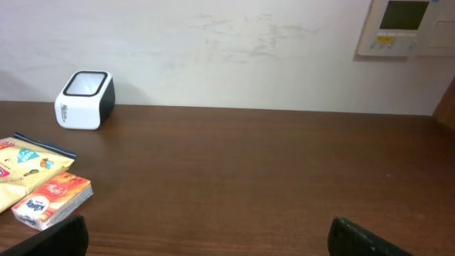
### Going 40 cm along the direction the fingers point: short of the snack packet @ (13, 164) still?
No

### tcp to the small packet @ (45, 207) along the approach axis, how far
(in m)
0.153

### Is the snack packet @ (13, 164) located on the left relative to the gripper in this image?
Yes

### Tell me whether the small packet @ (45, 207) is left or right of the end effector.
left

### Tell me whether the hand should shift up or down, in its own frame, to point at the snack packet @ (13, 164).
down

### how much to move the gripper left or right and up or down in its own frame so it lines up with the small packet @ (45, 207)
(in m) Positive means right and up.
-0.187, -0.121

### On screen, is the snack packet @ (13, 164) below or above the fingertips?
Above

